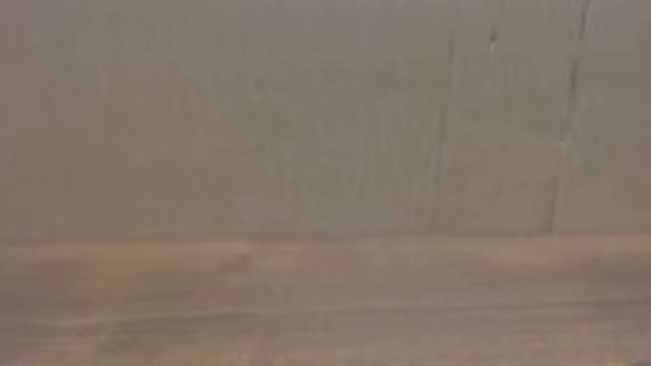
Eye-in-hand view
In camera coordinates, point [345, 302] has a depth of 511 mm.
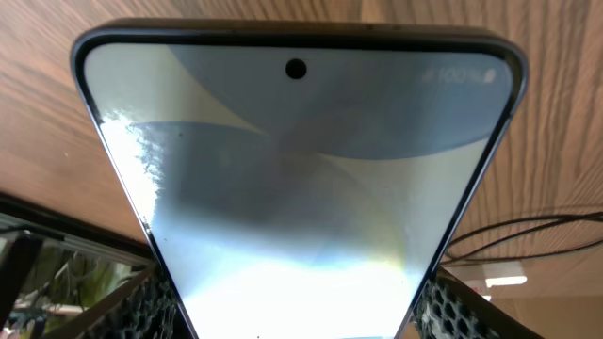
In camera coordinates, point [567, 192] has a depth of 277 mm.
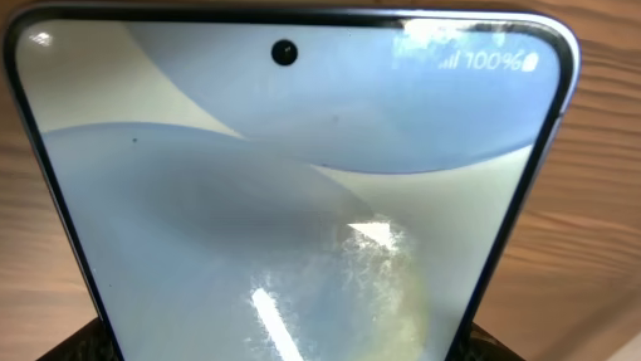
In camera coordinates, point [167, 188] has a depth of 64 mm.
